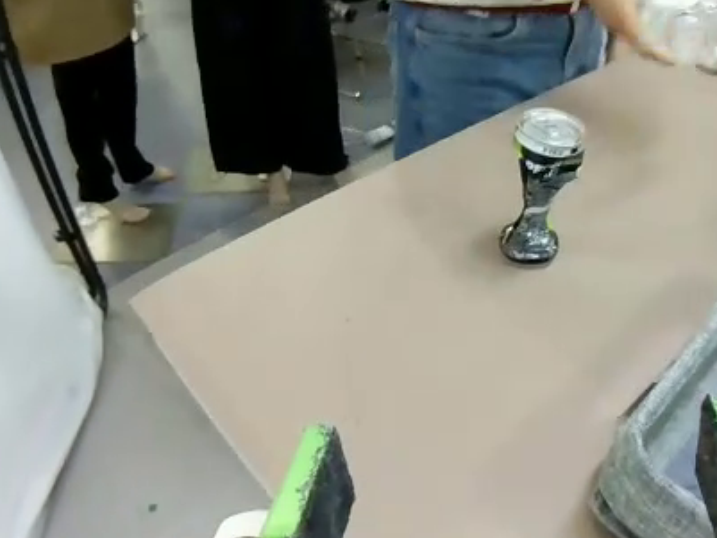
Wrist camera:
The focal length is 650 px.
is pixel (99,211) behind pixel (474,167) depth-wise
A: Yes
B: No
A: Yes
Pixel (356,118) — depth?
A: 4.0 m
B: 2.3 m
B: 2.3 m
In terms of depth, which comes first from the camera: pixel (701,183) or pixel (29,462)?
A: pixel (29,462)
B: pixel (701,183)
B: pixel (701,183)
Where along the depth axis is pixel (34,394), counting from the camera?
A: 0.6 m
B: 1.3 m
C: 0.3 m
B: 1.3 m
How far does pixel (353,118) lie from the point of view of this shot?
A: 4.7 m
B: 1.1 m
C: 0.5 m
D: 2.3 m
D: 2.3 m
